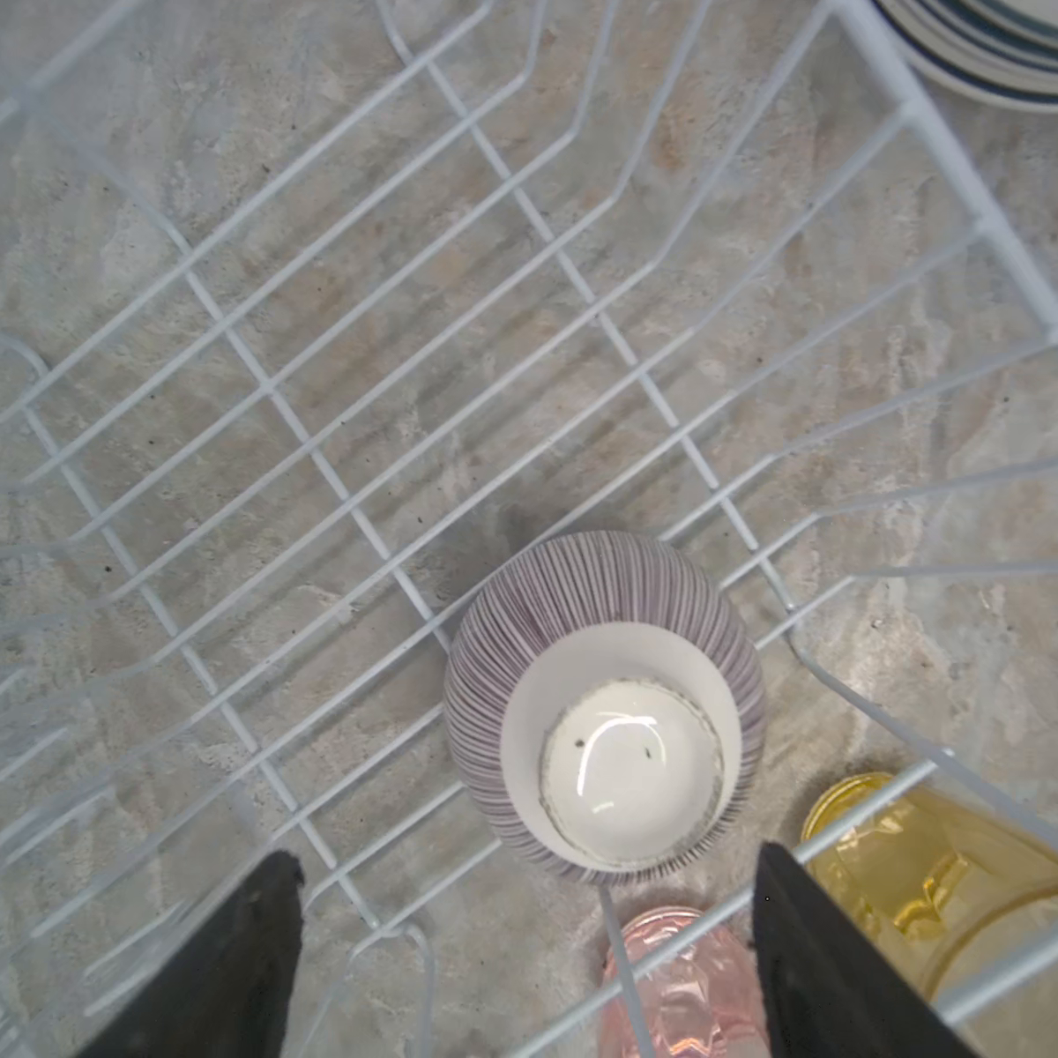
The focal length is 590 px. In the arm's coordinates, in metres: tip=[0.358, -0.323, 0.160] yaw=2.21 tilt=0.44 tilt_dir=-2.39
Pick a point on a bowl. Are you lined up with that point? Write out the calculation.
Bowl: pixel (608, 705)
Where the gripper would land: (523, 725)
Gap right in the picture ≈ 0.024 m
Gap up in the picture ≈ 0.009 m
Picture right, in the arm's axes = (cos(yaw), sin(yaw)) = (cos(2.21), sin(2.21)) = (-0.597, 0.803)
Picture up, in the arm's axes = (-sin(yaw), cos(yaw)) = (-0.803, -0.597)
Move = gap right × picture right + gap up × picture up = 0.024 × (-0.597, 0.803) + 0.009 × (-0.803, -0.597) = (-0.022, 0.014) m
Goal = tip + move = (0.358, -0.323) + (-0.022, 0.014) = (0.336, -0.309) m
Length of the move = √((-0.022)² + 0.014²) = 0.026 m
Lined up (within 0.02 m)? 0.026 ≥ 0.02, so no
